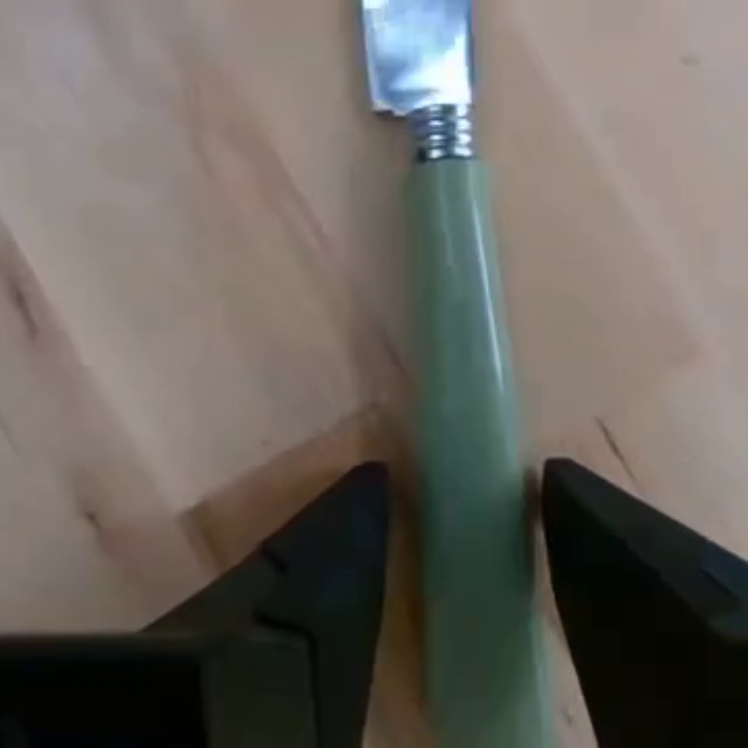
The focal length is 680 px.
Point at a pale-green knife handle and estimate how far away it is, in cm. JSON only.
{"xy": [487, 692], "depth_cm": 10.4}
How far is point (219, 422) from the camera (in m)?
0.108
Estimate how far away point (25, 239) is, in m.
0.107
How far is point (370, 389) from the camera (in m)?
0.110
